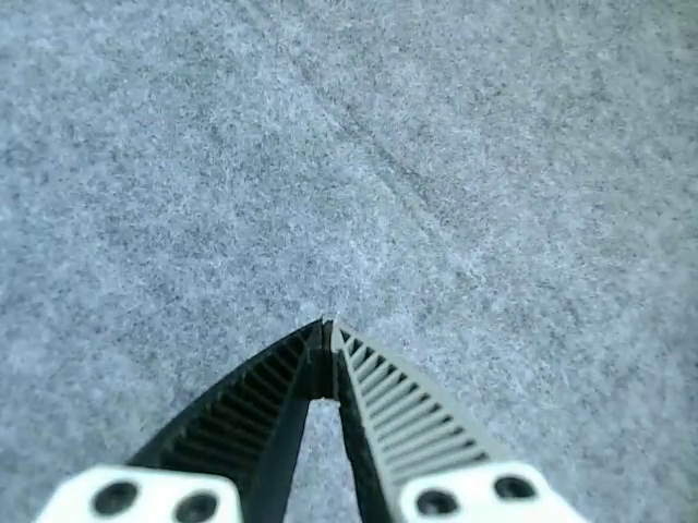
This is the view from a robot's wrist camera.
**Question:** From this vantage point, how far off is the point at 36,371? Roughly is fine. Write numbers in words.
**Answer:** Twelve centimetres.

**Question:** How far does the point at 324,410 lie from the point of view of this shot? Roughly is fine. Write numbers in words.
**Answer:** Thirteen centimetres.

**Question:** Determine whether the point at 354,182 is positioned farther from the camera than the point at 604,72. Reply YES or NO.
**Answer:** NO.

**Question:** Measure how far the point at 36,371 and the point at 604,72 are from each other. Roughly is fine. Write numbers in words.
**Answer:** Twenty centimetres.

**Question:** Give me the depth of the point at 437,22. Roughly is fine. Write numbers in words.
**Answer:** Sixteen centimetres.

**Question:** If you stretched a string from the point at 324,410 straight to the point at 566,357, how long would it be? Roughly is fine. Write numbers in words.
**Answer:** Eight centimetres.

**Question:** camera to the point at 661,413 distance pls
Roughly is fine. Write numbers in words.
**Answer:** Sixteen centimetres.

